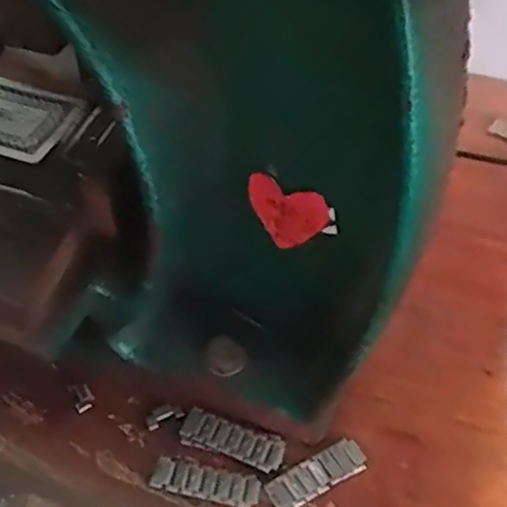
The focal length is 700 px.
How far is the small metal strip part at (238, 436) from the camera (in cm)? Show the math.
Opposite edges: (182, 422), (283, 458)
Physical size ≈ 5.6 cm
Size in pixels = √((283 − 182)² + (458 − 422)²) = 107 px
Depth = focal length × physical size / size in pixels = 700 × 5.6 / 107 = 36.6 cm
